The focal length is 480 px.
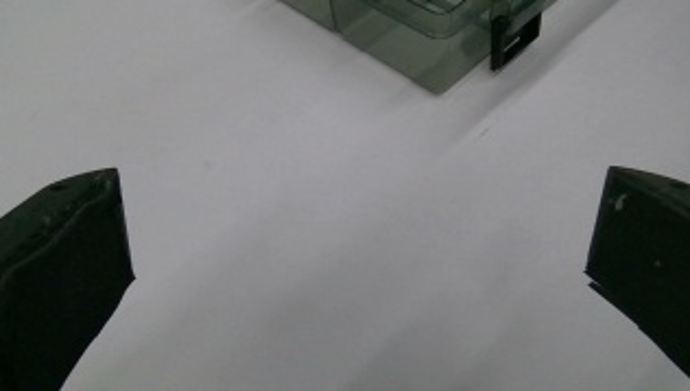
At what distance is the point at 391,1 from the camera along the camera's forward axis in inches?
6.80

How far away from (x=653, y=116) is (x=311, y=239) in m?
0.14

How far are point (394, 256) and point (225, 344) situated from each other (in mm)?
62

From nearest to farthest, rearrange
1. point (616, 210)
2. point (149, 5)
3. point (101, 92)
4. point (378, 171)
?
point (616, 210) < point (378, 171) < point (101, 92) < point (149, 5)

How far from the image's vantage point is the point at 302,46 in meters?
0.23

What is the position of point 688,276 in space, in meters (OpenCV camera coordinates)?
(0.052, 0.012, 0.073)

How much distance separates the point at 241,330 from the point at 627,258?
11.4cm

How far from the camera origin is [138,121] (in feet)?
0.70

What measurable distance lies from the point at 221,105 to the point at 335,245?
0.09m

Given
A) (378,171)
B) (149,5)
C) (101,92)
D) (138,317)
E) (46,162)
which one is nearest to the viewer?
(138,317)

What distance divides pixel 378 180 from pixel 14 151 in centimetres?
17.1

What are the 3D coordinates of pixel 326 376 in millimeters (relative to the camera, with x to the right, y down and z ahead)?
(-6, 54, 143)

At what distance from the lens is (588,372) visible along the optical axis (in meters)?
0.14

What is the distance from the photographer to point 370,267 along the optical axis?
16.1 centimetres

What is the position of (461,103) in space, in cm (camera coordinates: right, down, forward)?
(4.7, -3.8, 19.5)

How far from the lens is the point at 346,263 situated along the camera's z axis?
0.535 feet

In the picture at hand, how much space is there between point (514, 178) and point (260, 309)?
100 millimetres

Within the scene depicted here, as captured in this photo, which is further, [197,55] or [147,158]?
[197,55]

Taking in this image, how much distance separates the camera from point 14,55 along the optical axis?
255 millimetres

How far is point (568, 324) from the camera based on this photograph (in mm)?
143

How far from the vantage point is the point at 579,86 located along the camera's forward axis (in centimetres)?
19.2

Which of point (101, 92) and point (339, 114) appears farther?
point (101, 92)
